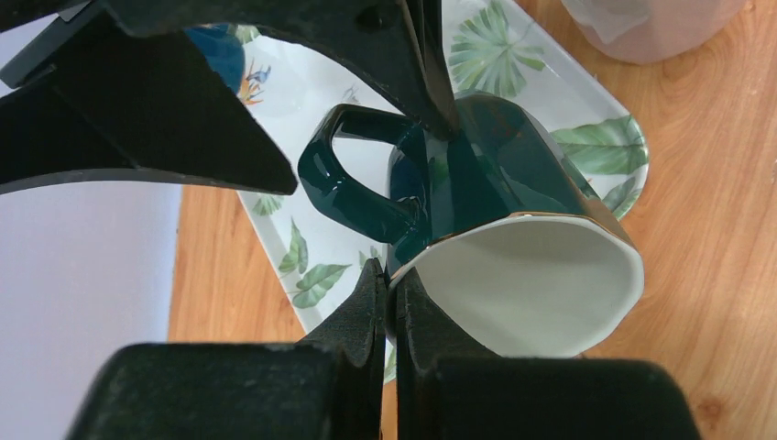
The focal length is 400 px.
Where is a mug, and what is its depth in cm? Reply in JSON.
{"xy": [492, 217], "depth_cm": 10.7}
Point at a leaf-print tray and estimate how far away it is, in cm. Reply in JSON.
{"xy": [508, 61], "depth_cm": 27.0}
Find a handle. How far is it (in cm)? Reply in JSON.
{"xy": [381, 217], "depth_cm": 11.8}
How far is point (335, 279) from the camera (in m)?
0.365
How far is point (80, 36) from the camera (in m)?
0.101
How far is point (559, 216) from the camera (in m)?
0.106
